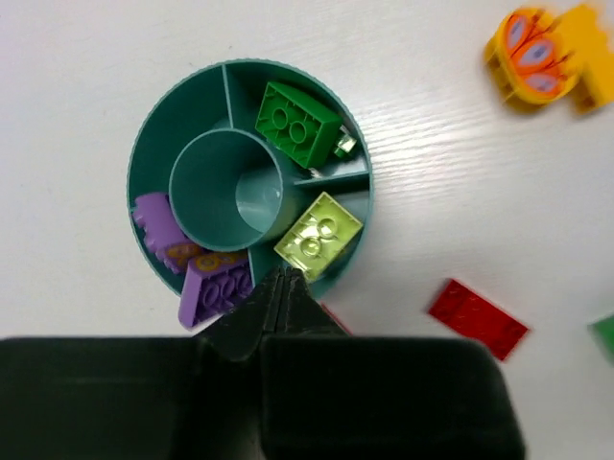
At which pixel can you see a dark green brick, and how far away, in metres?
(298, 121), 0.222 metres

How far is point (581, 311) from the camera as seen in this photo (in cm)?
26.8

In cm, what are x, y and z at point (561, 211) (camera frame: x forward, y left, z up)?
(26.7, -18.7, 1.6)

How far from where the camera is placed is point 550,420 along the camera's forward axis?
0.908 feet

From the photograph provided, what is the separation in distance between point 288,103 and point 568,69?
6.97 inches

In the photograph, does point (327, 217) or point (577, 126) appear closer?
point (327, 217)

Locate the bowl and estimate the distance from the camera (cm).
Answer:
(135, 172), 23.1 cm

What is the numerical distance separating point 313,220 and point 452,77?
0.16 m

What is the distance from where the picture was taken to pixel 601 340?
266mm

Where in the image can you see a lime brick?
(318, 235)

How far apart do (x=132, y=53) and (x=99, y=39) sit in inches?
1.43

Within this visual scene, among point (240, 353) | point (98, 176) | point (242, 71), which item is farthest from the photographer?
point (98, 176)

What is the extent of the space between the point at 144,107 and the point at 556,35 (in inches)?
12.28

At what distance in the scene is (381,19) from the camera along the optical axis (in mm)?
283

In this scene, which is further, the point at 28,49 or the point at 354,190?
the point at 28,49

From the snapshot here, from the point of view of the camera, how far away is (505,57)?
0.24m

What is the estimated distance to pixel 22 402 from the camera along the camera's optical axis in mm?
30

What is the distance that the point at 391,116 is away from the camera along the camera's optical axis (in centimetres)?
28.6

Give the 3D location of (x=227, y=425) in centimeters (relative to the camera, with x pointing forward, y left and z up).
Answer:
(5.3, 1.0, -2.7)

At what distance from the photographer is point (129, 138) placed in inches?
13.09
